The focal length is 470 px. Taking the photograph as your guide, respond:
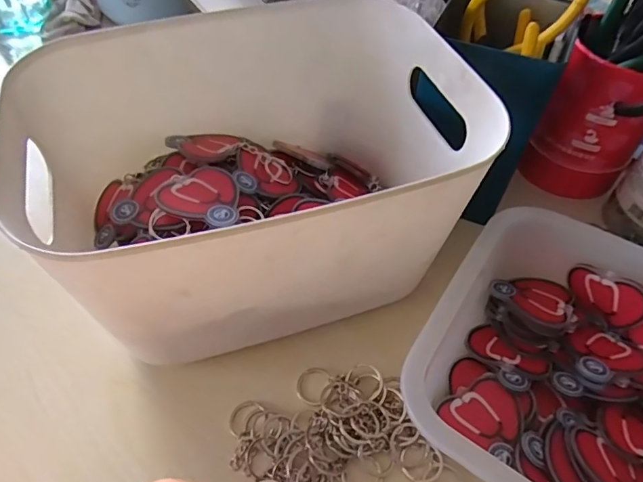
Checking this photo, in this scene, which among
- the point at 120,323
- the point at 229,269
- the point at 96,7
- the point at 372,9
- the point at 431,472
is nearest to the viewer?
the point at 229,269

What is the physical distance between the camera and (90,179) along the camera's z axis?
33.0 cm

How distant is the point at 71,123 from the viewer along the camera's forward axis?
0.304 metres

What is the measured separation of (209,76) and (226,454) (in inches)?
9.99

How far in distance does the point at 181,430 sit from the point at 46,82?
225 millimetres

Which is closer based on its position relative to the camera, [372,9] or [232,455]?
[232,455]

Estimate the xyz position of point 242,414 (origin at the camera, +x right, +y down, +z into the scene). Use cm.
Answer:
(-5.1, 11.1, 29.7)

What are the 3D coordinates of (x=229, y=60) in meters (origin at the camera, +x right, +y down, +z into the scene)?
(-0.066, -0.128, 0.331)

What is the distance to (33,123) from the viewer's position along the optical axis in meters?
0.279

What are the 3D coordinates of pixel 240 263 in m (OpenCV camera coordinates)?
(-0.038, 0.011, 0.220)

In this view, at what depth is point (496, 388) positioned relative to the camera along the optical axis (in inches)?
11.58

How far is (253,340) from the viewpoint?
30.8 cm

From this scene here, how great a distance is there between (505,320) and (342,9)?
0.241 meters

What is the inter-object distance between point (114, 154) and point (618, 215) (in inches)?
15.55

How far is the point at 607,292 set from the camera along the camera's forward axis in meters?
0.313

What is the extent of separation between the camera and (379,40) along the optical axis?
0.330 m

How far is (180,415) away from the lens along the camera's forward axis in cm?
29.5

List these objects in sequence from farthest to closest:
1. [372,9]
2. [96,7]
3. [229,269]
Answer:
1. [96,7]
2. [372,9]
3. [229,269]

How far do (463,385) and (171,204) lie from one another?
0.216 metres

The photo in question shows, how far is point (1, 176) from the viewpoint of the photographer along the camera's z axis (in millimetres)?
213

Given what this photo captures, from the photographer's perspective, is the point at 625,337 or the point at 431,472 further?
the point at 625,337

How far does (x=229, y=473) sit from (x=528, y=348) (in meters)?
0.204

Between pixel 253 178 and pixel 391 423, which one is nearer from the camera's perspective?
pixel 391 423
